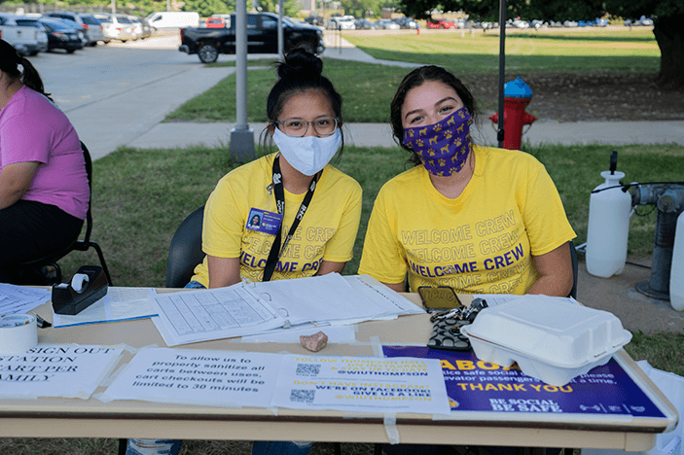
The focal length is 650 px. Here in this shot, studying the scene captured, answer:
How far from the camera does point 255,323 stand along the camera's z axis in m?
1.70

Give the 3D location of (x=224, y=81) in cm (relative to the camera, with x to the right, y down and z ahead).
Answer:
(-291, -362, 1582)

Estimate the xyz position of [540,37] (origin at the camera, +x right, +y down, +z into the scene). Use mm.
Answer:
(12881, -12379, 42534)

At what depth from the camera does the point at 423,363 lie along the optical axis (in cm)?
152

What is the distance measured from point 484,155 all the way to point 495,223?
256 mm

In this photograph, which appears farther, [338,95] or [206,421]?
[338,95]

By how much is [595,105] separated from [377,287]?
37.6 feet

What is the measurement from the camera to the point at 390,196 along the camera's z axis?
7.44 ft

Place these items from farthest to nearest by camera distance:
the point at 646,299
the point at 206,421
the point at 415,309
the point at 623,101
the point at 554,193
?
the point at 623,101 > the point at 646,299 > the point at 554,193 > the point at 415,309 > the point at 206,421

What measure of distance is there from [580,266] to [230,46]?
1951cm

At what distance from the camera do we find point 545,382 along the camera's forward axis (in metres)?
1.43

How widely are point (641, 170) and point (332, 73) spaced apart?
1084 cm

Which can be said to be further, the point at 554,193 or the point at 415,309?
the point at 554,193

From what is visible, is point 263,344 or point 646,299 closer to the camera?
point 263,344

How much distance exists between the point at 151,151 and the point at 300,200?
6.27 meters

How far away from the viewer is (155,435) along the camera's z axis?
50.9 inches

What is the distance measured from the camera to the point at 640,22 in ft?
204

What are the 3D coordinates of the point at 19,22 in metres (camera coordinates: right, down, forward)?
(-12.11, -7.70, 23.68)

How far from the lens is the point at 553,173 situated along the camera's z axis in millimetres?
6977

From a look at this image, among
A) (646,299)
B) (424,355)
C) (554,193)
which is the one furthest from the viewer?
(646,299)

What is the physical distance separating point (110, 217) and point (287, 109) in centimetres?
386

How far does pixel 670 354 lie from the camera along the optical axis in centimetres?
343

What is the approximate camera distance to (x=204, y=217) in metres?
2.34
